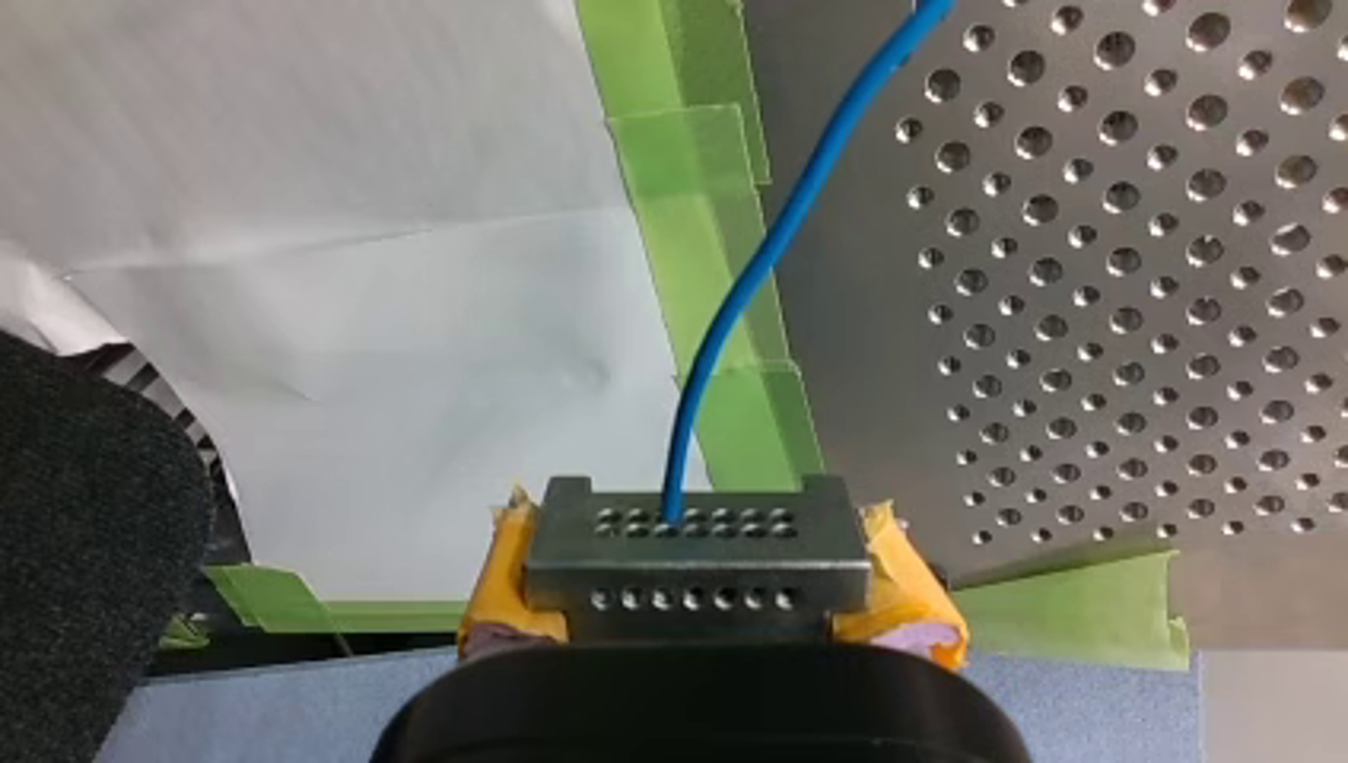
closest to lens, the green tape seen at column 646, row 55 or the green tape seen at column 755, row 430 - The green tape seen at column 646, row 55
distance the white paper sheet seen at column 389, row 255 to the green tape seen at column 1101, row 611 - 29.0 cm
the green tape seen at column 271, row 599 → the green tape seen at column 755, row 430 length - 30.9 cm
